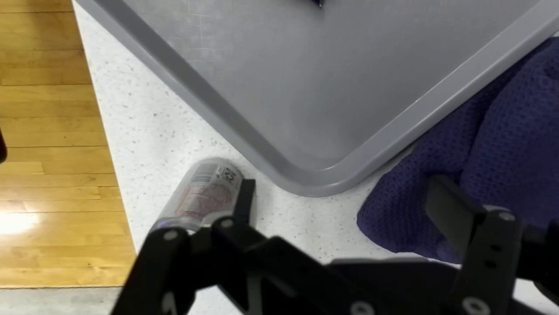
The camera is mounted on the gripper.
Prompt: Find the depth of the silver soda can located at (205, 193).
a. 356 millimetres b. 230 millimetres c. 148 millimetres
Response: b. 230 millimetres

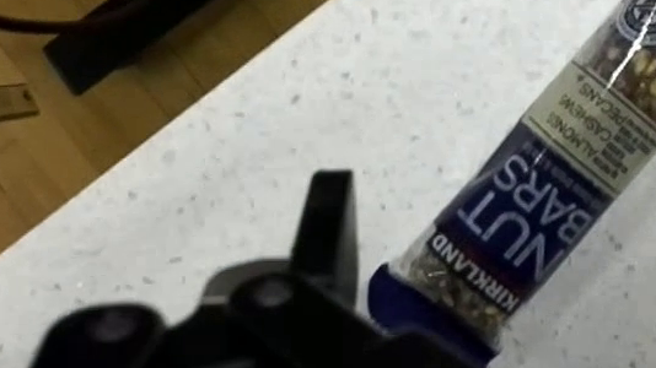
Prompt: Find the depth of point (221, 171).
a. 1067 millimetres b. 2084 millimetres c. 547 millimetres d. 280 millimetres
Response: d. 280 millimetres

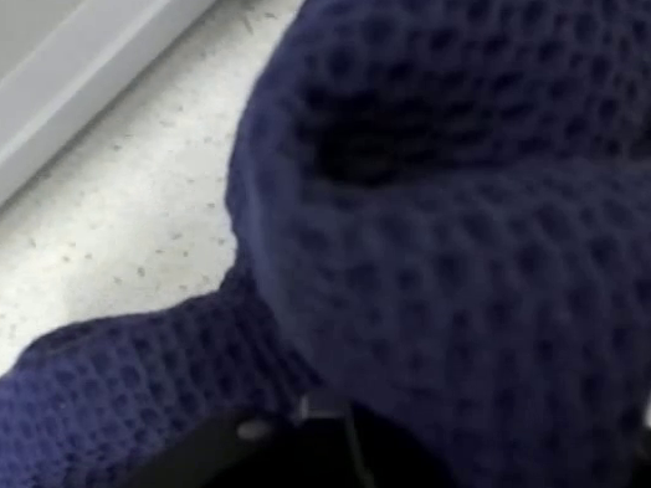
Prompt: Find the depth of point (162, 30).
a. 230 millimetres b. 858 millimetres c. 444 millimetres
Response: a. 230 millimetres

